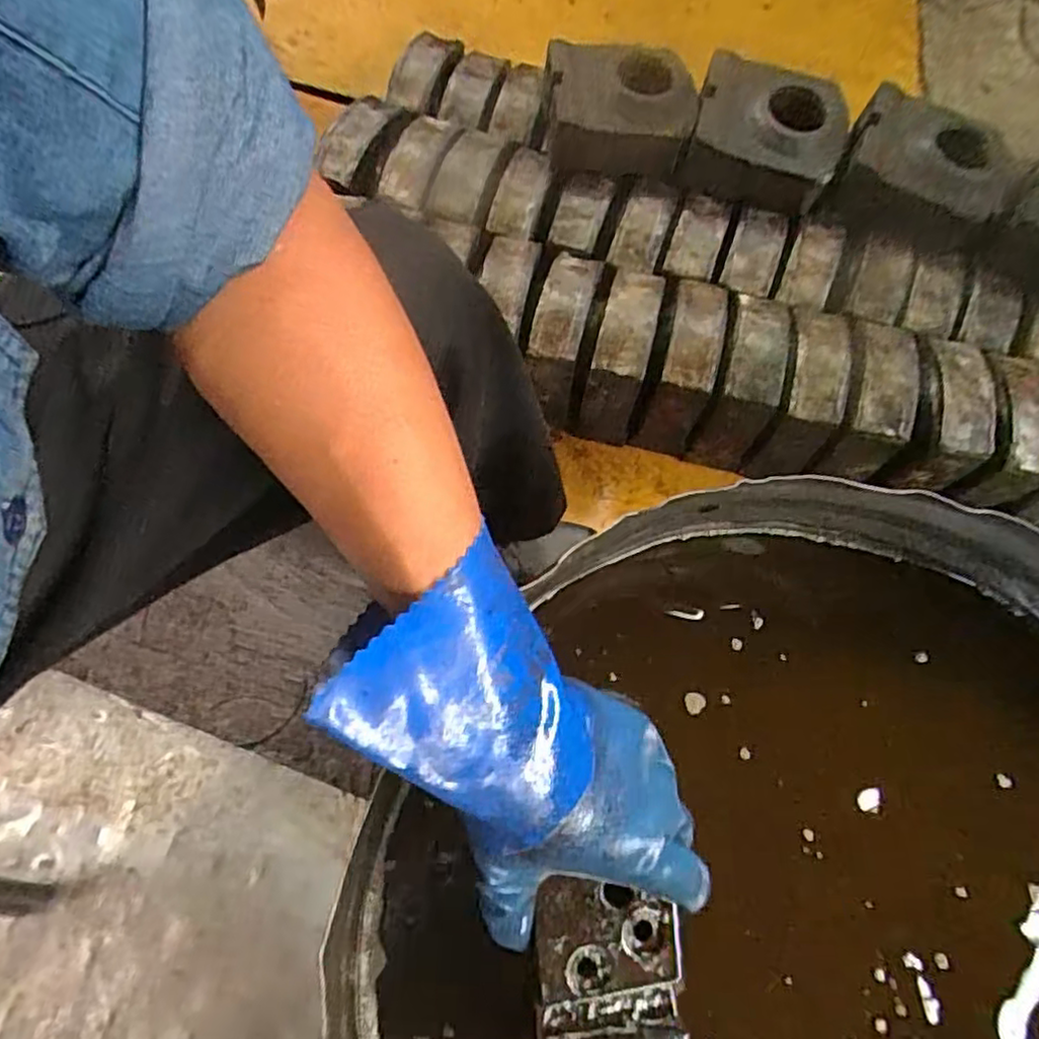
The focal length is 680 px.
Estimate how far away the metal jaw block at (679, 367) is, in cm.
84.5
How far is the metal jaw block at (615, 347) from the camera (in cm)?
86.2
